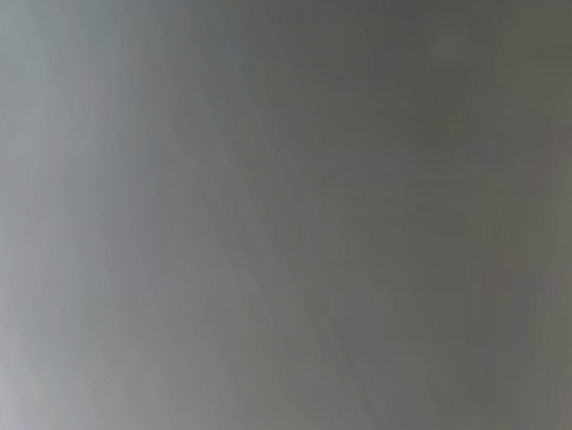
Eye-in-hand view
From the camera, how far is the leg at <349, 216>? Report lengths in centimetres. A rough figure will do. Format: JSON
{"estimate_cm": 5}
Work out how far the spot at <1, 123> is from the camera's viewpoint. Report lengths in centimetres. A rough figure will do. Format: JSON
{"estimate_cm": 5}
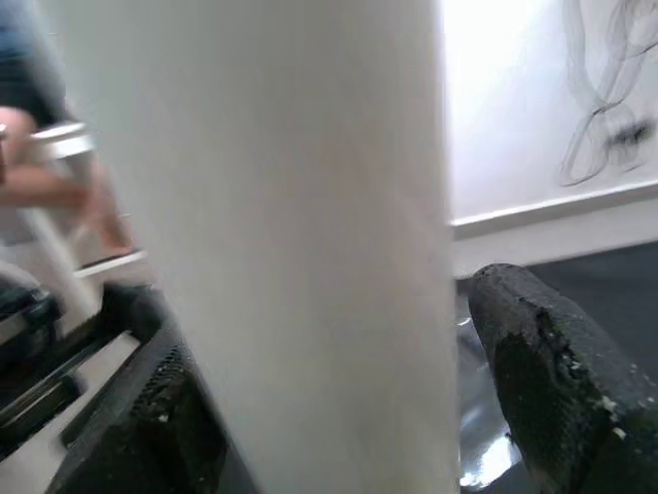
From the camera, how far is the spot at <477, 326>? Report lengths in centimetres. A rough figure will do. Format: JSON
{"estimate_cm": 9}
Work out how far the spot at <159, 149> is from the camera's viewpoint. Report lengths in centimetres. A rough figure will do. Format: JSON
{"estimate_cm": 5}
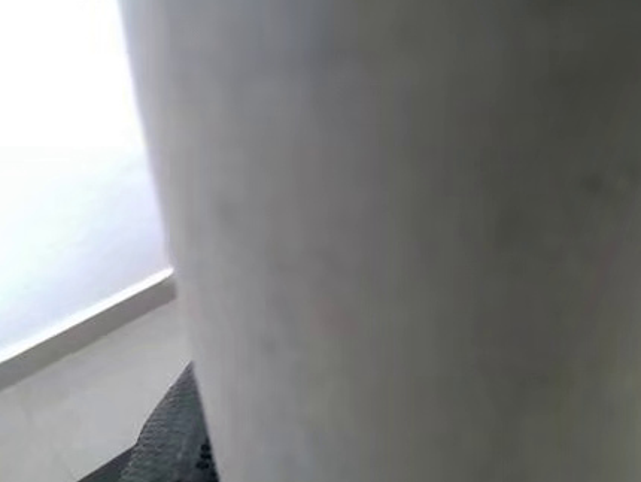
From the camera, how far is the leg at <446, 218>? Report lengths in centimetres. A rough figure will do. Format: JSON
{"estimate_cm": 5}
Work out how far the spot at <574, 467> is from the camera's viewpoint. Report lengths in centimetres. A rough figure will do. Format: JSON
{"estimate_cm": 6}
